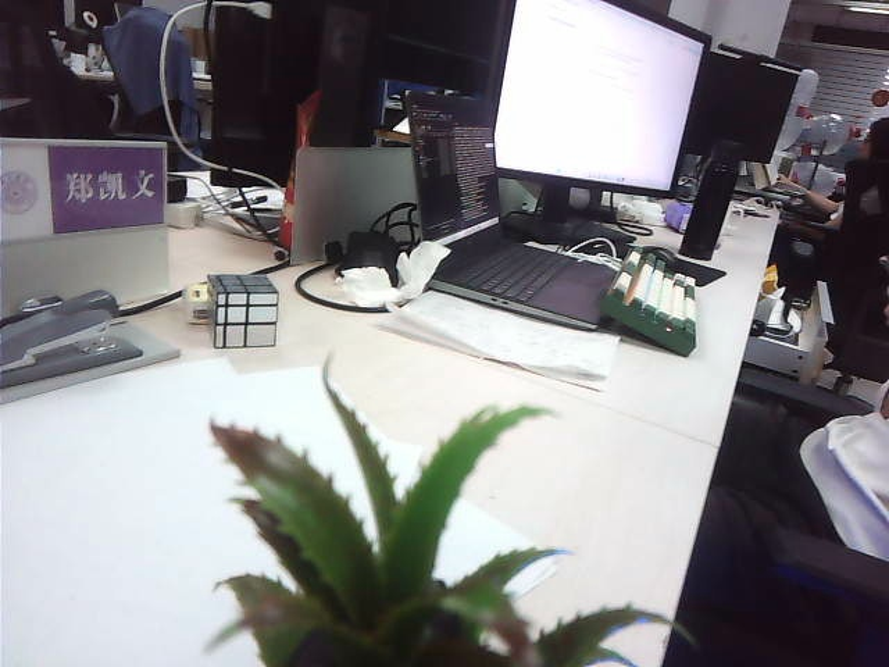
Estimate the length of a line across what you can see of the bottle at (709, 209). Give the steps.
True size ≈ 24.0 cm
Edges: (694, 257), (731, 142)
Apparent size = √((731 − 694)² + (257 − 142)²) = 121 px
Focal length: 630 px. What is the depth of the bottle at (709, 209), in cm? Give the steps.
Depth = focal length × true size / apparent size = 630 × 24.0 / 121 = 125.0 cm
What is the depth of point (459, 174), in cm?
99.0
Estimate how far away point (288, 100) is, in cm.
99.0
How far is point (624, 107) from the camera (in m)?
1.28
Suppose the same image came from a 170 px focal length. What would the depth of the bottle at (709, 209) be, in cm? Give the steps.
Depth = focal length × true size / apparent size = 170 × 24.0 / 121 = 33.7 cm
